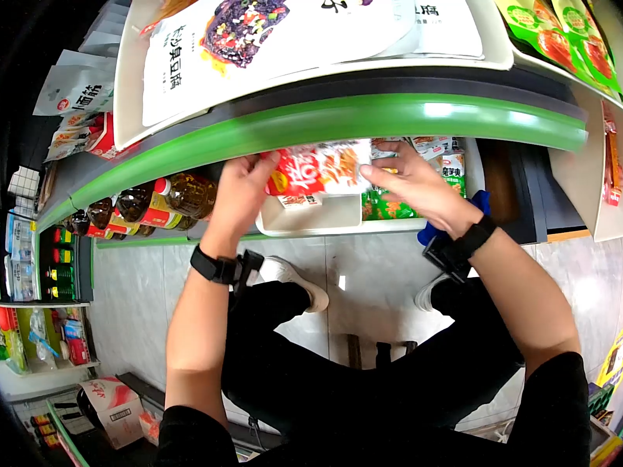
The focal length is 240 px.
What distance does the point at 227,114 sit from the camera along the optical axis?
0.640 ft

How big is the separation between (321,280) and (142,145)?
2.141 ft

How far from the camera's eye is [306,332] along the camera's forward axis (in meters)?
0.770

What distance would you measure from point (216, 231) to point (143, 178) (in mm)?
131

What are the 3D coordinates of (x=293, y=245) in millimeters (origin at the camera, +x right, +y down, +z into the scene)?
(-59, 41, 807)

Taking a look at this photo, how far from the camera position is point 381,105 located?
6.79 inches

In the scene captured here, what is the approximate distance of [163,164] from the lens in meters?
0.237

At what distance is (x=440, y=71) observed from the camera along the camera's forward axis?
139 millimetres

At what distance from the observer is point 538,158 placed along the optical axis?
280 mm

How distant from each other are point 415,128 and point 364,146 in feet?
0.413

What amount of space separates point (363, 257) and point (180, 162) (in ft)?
2.037

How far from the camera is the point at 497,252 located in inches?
8.04

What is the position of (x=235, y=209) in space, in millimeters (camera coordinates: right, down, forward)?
(-90, -28, 272)

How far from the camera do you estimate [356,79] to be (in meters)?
0.159

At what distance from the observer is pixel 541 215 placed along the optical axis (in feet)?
0.877

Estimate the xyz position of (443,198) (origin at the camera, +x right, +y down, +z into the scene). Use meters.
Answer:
(0.144, -0.038, 0.233)
